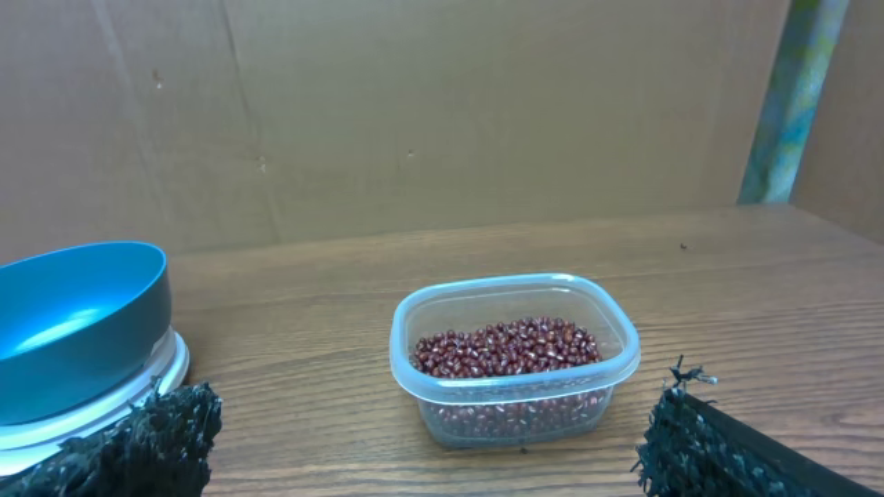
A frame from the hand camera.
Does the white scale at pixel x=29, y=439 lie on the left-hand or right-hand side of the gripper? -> Left.
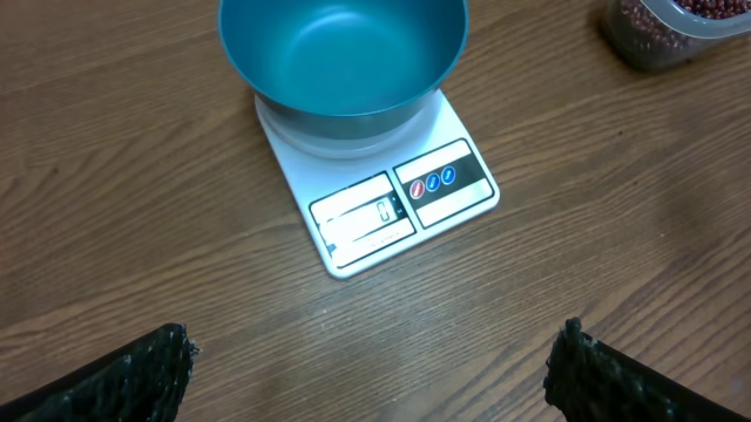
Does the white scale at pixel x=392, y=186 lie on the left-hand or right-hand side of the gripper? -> Right.
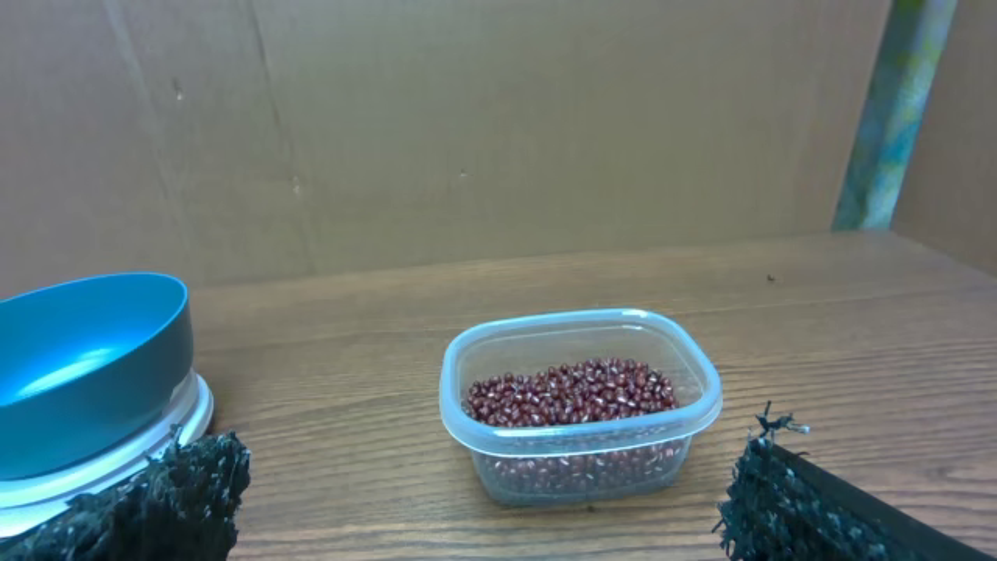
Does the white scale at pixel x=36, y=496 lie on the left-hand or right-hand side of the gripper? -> Left.
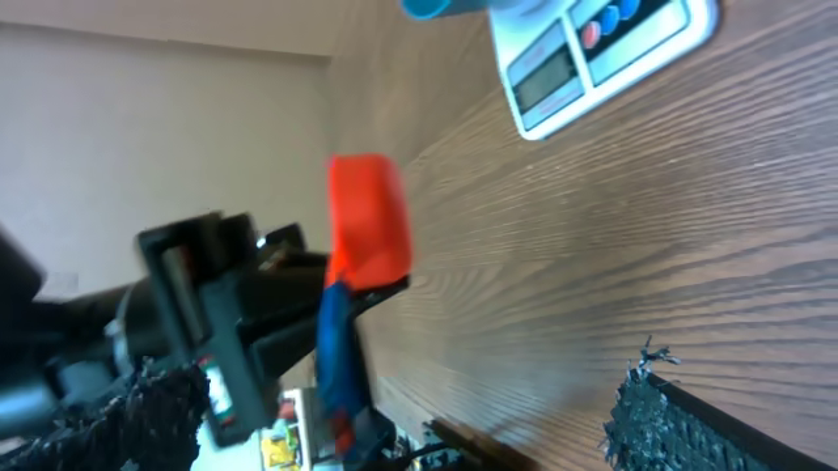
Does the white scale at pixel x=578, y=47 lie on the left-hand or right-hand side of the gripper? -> Right.
